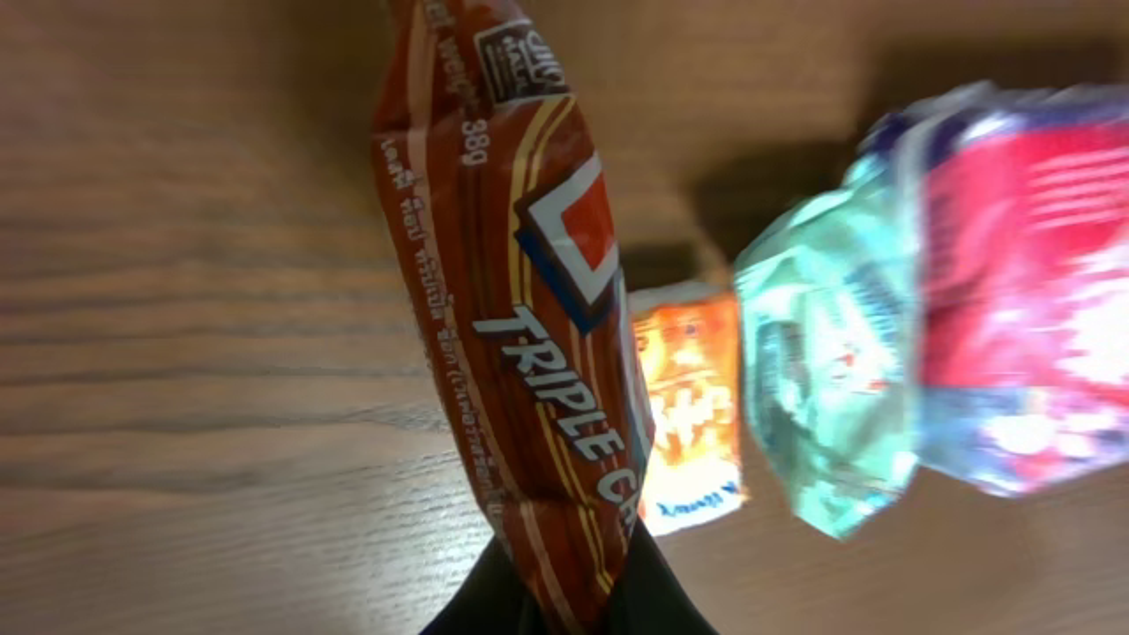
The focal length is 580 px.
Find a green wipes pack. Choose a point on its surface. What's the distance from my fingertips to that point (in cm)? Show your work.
Where the fingertips would meet: at (564, 521), depth ≈ 9.5 cm
Green wipes pack: at (829, 265), depth ≈ 16.3 cm
Forward = object depth - fingertip depth = 16.3 - 9.5 = 6.8 cm
Right of the fingertips ≈ 7.5 cm
Down from the fingertips ≈ -4.9 cm
Total distance = √(forward² + right² + down²) = √(6.8² + 7.5² + (-4.9)²) = 11.2 cm
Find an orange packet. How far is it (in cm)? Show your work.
Pixel: (688, 334)
Edge pixels: (684, 284), (694, 524)
Size in the image = √((694 - 684)² + (524 - 284)²) = 240 px
True size ≈ 7.5 cm
Depth = focal length × true size / size in the image = 580 × 7.5 / 240 = 18.1 cm
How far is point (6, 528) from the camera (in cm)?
16.0
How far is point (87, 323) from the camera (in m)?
0.156
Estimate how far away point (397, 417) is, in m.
0.182
